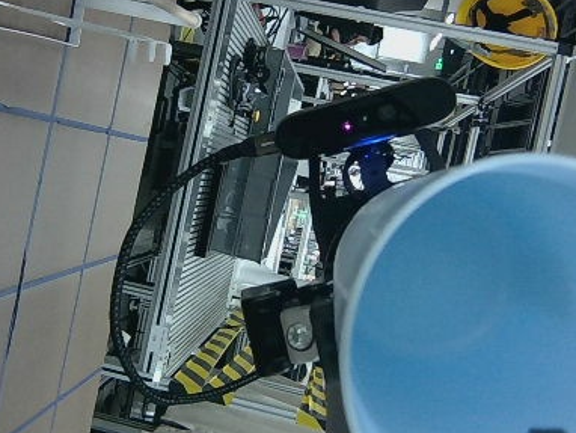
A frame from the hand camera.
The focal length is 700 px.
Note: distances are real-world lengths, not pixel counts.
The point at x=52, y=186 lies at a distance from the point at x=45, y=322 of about 235 mm.
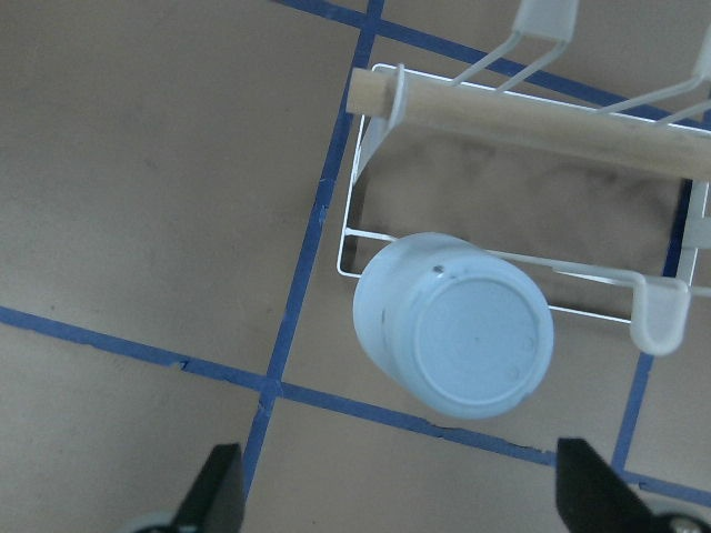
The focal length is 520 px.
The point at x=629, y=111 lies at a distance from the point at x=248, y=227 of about 260 mm.
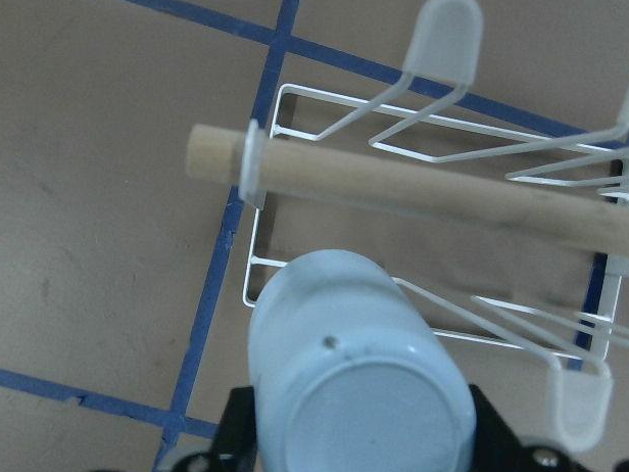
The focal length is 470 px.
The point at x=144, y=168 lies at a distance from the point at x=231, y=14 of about 105 mm.
